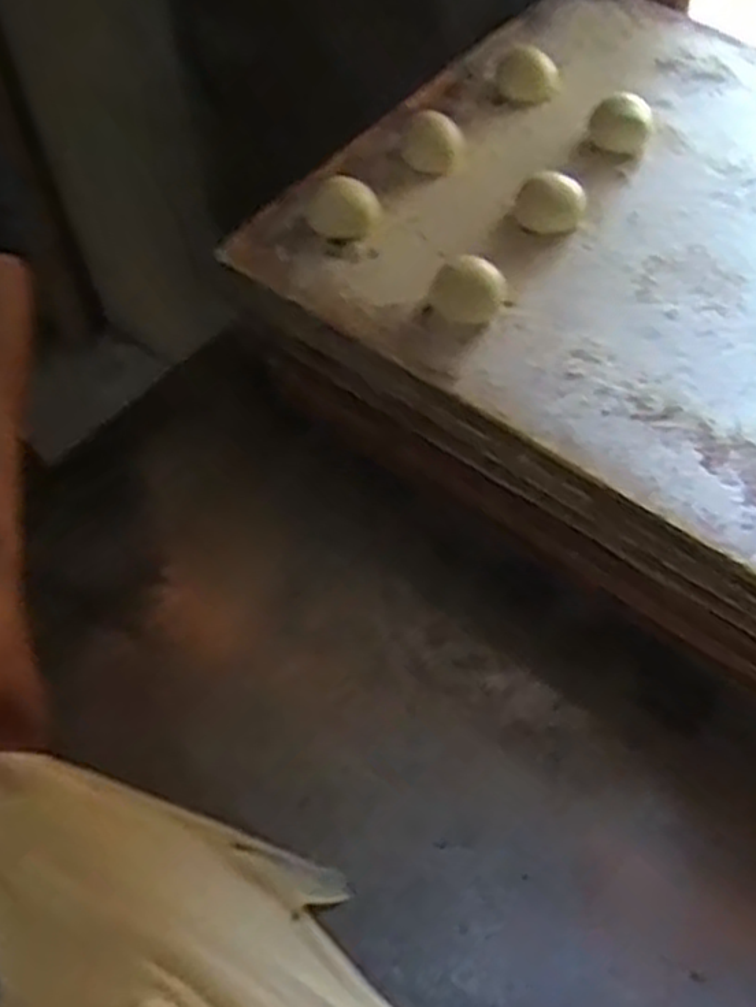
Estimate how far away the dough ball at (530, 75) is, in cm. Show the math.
Edges: (494, 76), (559, 76)
True span ≈ 4.7 cm
Span in pixels = 559 - 494 = 65 px
Focal length ≈ 960 px
Depth = focal length * true span / span in pixels = 960 * 4.7 / 65 = 69.4 cm
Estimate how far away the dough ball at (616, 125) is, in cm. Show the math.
Edges: (586, 127), (654, 126)
True span ≈ 4.6 cm
Span in pixels = sqrt((654 - 586)^2 + (127 - 126)^2) = 68 px
Depth = focal length * true span / span in pixels = 960 * 4.6 / 68 = 64.9 cm
